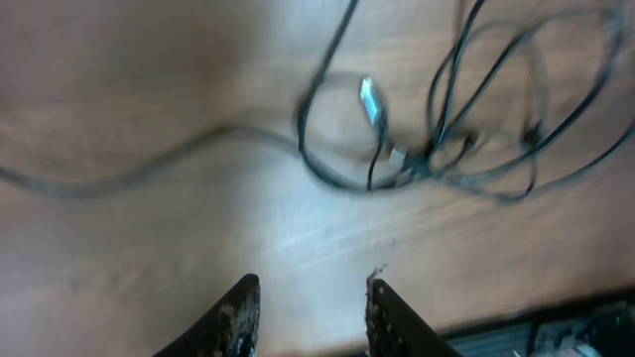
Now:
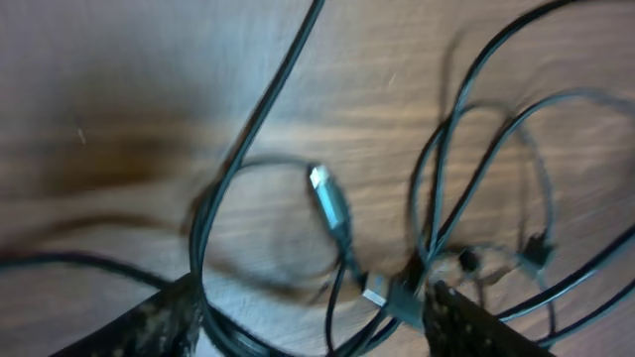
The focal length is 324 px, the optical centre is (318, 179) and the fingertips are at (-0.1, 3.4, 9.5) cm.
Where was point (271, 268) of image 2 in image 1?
[341, 139]
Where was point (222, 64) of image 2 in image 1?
[309, 20]
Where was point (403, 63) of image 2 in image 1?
[427, 5]
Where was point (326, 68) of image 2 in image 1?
[373, 14]
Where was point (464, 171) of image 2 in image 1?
[477, 75]
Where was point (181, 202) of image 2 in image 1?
[291, 100]
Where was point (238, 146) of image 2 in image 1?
[320, 69]
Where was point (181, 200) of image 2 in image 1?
[290, 99]
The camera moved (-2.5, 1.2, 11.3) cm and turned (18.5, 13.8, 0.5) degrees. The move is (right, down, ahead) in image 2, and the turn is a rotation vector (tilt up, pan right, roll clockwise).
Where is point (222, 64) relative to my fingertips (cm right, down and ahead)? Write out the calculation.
Same point in image 1: (309, 20)
Lens distortion: small
Without the rotation = (309, 20) rotated by (-18.5, -13.8, -0.5) degrees = (232, 133)
Shift in y = 133 - 64 = 69 px
Pixels from centre = 133 - 179 = -46 px
Depth = (focal length * move down - pixels from centre * move ahead) / shift = (324 * 1.2 - (-46) * 11.3) / 69 = (388.8 - (-519.8)) / 69 = 908.6 / 69 = 13.2 cm
Right of the camera = (x - centre x) * depth / focal length = (222 - 318) * 13.2 / 324 = -3.9 cm
Down from the camera = (y - centre y) * depth / focal length = (64 - 179) * 13.2 / 324 = -4.7 cm
Offset = (right, down, depth) - fingertips = (-3.9, -4.7, 13.2) - (-0.1, 3.4, 9.5) = (-3.8, -8.1, 3.7) cm
Is that point where the fingertips would close? no
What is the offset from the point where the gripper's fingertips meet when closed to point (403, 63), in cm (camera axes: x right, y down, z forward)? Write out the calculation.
Same point in image 1: (427, 5)
Lens distortion: small
Without the rotation = (427, 5) rotated by (-18.5, -13.8, -0.5) degrees = (337, 128)
Shift in x = 337 - 403 = -66 px
Pixels from centre = 337 - 318 = 19 px
Depth = (focal length * move right - pixels from centre * move ahead) / shift = (324 * (-2.5) - 19 * 11.3) / (-66) = (-810 - 214.7) / (-66) = -1024.7 / (-66) = 15.5 cm
Right of the camera = (x - centre x) * depth / focal length = (403 - 318) * 15.5 / 324 = 4.1 cm
Down from the camera = (y - centre y) * depth / focal length = (63 - 179) * 15.5 / 324 = -5.5 cm
Offset = (right, down, depth) - fingertips = (4.1, -5.5, 15.5) - (-0.1, 3.4, 9.5) = (4.2, -8.9, 6.0) cm
Is that point where the fingertips would close? no
